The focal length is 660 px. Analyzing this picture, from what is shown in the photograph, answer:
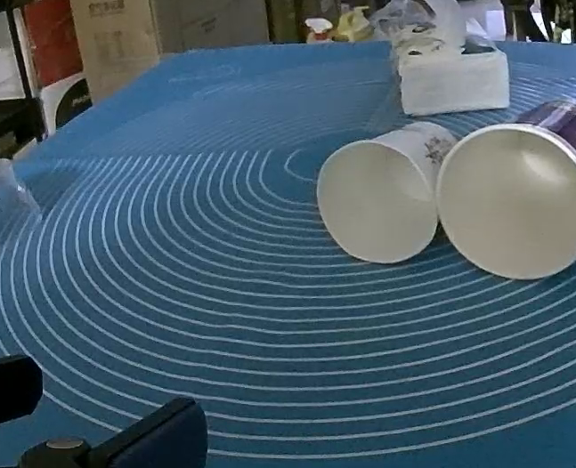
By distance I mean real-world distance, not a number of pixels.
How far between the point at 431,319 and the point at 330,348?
49 millimetres

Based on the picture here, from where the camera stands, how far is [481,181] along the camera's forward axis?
312 millimetres

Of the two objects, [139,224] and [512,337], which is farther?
[139,224]

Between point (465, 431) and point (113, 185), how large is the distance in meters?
0.35

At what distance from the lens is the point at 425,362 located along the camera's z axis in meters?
0.28

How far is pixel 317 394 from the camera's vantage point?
27.5 centimetres

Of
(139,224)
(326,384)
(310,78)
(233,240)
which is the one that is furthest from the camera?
(310,78)

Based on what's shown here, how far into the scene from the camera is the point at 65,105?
4.546ft

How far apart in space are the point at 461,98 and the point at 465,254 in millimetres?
228

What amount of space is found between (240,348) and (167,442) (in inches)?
7.58

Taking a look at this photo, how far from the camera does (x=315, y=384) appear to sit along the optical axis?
0.921ft

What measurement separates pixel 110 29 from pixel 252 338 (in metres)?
1.11

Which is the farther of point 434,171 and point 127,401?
point 434,171

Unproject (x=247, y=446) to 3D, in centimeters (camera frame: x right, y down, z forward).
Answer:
(-1.8, 8.4, 25.6)

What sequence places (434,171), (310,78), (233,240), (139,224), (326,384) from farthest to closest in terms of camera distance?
(310,78)
(139,224)
(233,240)
(434,171)
(326,384)

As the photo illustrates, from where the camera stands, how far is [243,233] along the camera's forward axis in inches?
15.96

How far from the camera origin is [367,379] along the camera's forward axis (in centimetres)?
27.7

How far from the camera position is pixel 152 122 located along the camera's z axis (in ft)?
2.04

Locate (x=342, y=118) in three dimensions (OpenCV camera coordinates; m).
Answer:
(0.044, -0.097, 0.552)

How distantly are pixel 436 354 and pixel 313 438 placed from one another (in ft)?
0.22

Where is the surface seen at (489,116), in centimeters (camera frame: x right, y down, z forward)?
(15.9, -9.6, 50.9)

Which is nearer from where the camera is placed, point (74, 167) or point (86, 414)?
point (86, 414)

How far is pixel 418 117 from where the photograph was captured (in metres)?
0.53
